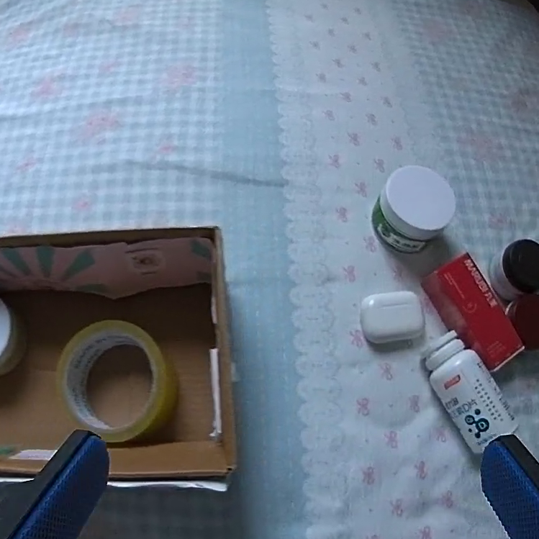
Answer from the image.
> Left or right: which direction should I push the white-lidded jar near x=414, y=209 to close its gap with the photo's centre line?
left
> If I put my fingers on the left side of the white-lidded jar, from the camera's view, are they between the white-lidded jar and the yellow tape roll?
yes
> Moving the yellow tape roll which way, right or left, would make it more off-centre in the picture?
left
